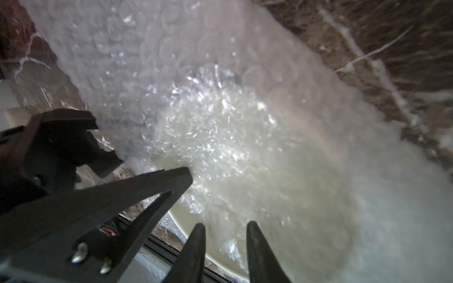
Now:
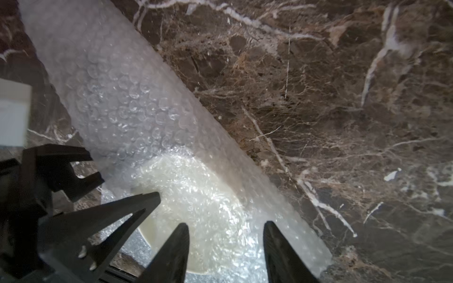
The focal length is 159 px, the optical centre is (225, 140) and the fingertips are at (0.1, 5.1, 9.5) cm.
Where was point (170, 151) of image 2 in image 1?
[194, 82]
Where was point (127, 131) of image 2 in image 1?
[125, 63]
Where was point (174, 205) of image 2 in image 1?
[213, 185]
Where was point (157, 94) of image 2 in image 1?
out of view
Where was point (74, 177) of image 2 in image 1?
[94, 147]
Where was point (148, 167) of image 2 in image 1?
[164, 121]
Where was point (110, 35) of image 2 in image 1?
out of view
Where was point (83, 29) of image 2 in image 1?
out of view
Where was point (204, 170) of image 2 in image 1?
[264, 112]
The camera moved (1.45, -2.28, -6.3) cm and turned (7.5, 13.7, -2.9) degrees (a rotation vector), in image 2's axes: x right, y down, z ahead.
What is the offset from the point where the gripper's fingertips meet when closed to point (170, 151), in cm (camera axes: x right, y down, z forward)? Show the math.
Match in image 1: (194, 82)
Lens distortion: small
Corrected for the turn = (194, 82) rotated by (-7.5, -13.7, 2.9) degrees = (157, 99)
Shift in y = 99 − 151 = -52 px
Pixels from centre = 99 − 140 = -41 px
Depth = (focal length × move down − pixels from centre × move ahead) ÷ shift = (159 × (-2.28) − (-41) × (-6.3)) ÷ (-52) = (-362.52 − 258.3) ÷ (-52) = -620.82 ÷ (-52) = 11.9 cm
Right of the camera = (x − centre x) × depth ÷ focal length = (170 − 225) × 11.9 ÷ 159 = -4.1 cm
Down from the camera = (y − centre y) × depth ÷ focal length = (151 − 140) × 11.9 ÷ 159 = 0.8 cm
Offset = (right, down, depth) − fingertips = (-4.1, 0.8, 11.9) − (0.1, 5.1, 9.5) = (-4.2, -4.3, 2.4) cm
If I closed now, would that point be between the fingertips? no
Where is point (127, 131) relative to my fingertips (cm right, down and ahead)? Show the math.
Match in image 1: (125, 63)
Lens distortion: small
Corrected for the turn = (125, 63) rotated by (-7.5, -13.7, 2.9) degrees = (75, 68)
Shift in y = 68 − 131 = -63 px
Pixels from centre = 68 − 140 = -72 px
Depth = (focal length × move down − pixels from centre × move ahead) ÷ shift = (159 × (-2.28) − (-72) × (-6.3)) ÷ (-63) = (-362.52 − 453.6) ÷ (-63) = -816.12 ÷ (-63) = 13.0 cm
Right of the camera = (x − centre x) × depth ÷ focal length = (127 − 225) × 13.0 ÷ 159 = -8.0 cm
Down from the camera = (y − centre y) × depth ÷ focal length = (131 − 140) × 13.0 ÷ 159 = -0.7 cm
Offset = (right, down, depth) − fingertips = (-8.0, -0.7, 13.0) − (0.1, 5.1, 9.5) = (-8.1, -5.8, 3.5) cm
If I closed now, would that point be between the fingertips? no
